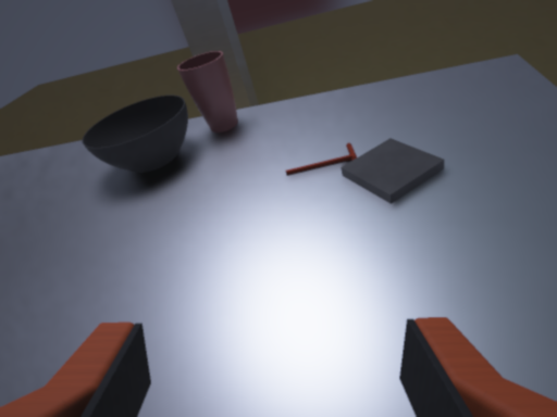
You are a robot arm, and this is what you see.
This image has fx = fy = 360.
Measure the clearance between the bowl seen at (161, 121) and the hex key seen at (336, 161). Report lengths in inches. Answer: 5.7
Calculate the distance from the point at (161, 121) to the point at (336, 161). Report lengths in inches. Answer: 10.6
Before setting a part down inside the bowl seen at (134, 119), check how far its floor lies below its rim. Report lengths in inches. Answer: 2.1
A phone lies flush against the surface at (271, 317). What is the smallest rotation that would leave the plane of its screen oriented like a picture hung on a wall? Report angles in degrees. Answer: 90
